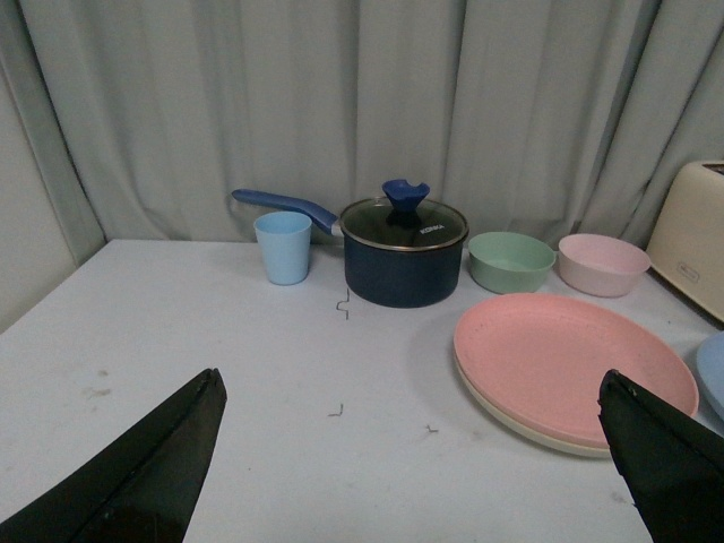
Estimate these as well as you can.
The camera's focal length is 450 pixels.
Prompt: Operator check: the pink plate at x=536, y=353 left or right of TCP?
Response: right

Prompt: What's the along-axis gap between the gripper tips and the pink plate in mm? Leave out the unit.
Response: 305

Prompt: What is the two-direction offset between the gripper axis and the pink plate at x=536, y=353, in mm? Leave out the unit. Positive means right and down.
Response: 182, 246

